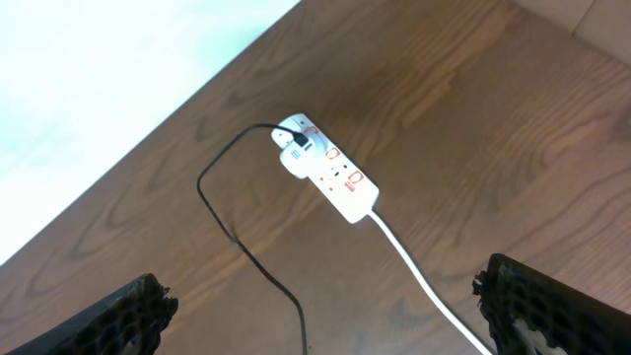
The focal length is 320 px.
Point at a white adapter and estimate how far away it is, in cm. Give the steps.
Pixel: (316, 161)
Edge pixels: (311, 181), (341, 151)
Apparent size = √((341 - 311)² + (181 - 151)²) = 42 px
Real size ≈ 6.7 cm
Distance from the camera = focal length × real size / apparent size = 320 × 6.7 / 42 = 51.0 cm
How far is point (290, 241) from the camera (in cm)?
50.5
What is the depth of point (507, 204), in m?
0.436
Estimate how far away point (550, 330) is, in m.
0.069
